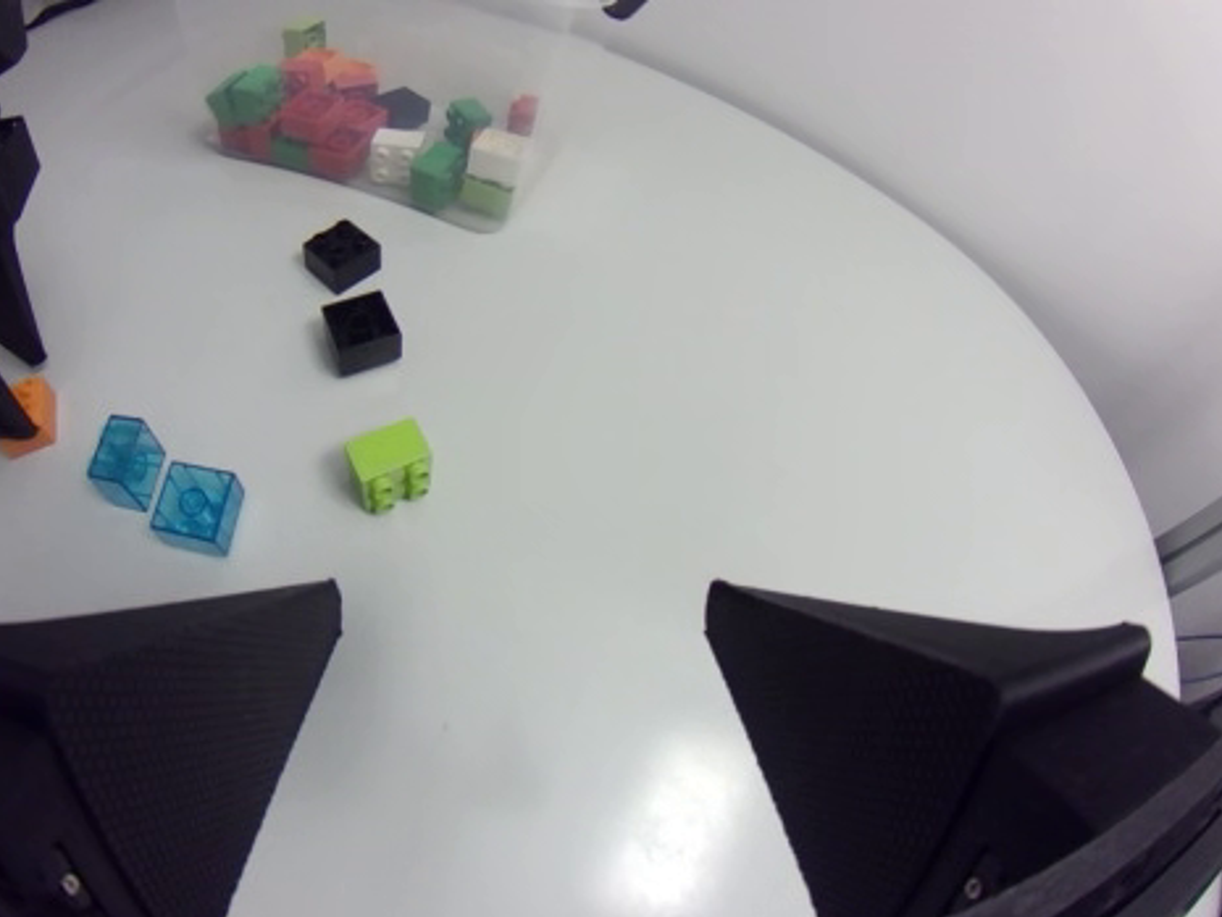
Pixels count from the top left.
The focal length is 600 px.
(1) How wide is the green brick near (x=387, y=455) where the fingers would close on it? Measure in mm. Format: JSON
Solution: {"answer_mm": 33}
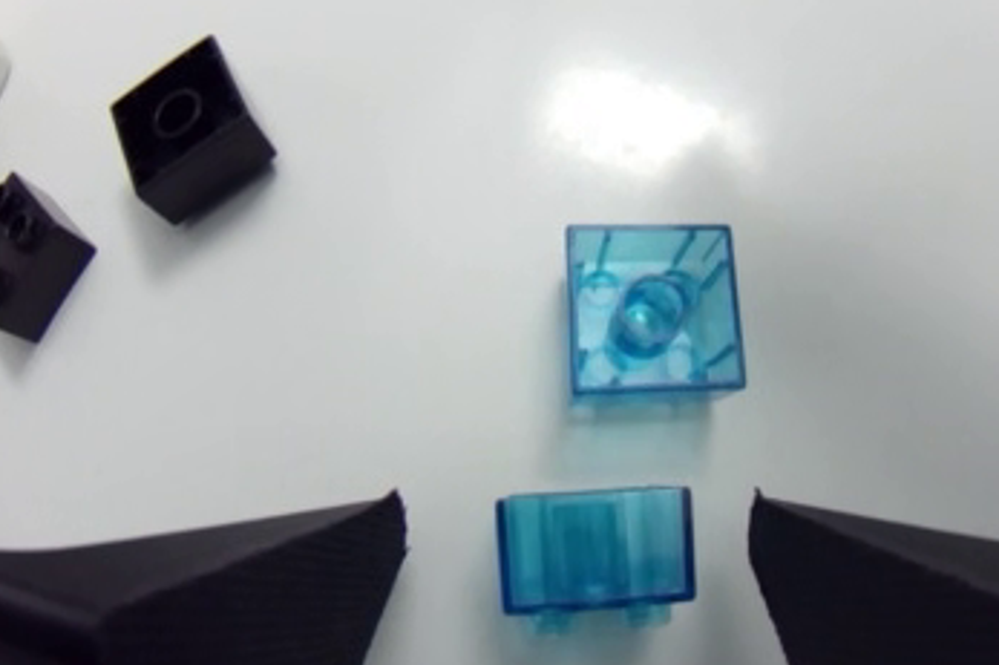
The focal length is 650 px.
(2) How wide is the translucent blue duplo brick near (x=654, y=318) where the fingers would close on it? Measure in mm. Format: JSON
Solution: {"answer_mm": 31}
